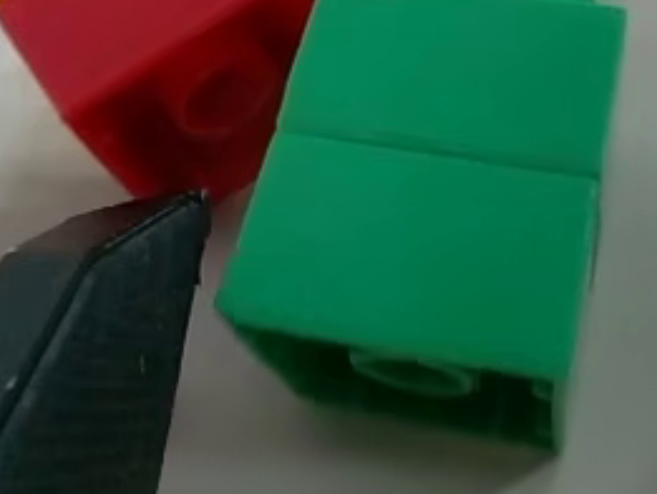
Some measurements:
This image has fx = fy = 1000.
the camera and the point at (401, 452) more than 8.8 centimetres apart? yes
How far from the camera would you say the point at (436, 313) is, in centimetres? 8.8 centimetres
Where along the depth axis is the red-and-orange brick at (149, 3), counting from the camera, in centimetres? 11.0 centimetres
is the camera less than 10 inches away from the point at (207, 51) yes
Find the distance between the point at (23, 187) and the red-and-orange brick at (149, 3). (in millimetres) 40 millimetres
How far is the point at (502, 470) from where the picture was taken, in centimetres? 10.8 centimetres
